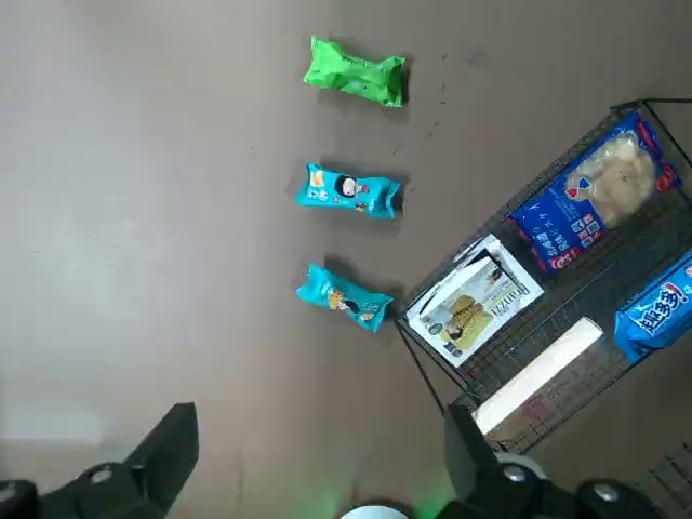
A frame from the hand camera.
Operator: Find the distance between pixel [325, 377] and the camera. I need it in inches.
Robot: 24.6 inches
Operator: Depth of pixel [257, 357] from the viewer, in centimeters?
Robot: 62.0 centimeters
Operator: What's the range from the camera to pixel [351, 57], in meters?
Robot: 0.511 meters
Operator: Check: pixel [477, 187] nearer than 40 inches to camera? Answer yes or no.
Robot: yes
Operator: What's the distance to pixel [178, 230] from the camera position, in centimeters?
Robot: 58.3 centimeters
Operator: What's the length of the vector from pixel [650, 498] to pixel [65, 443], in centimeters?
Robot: 92.8 centimeters
